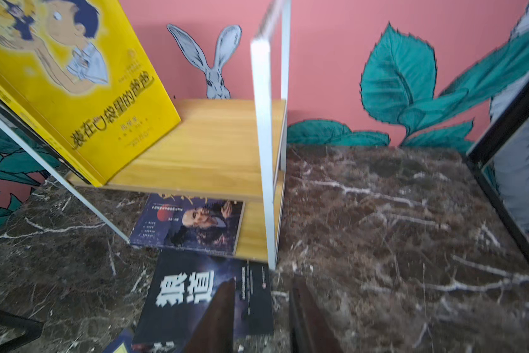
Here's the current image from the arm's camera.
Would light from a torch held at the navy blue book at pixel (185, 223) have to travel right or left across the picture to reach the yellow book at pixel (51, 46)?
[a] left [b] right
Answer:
[a]
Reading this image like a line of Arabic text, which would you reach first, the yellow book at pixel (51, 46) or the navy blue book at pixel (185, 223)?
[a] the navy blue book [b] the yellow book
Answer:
[a]
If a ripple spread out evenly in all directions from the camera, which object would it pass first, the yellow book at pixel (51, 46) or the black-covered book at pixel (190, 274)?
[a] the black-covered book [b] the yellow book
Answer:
[b]
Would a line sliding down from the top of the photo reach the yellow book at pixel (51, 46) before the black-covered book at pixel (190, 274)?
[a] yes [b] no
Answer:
[a]
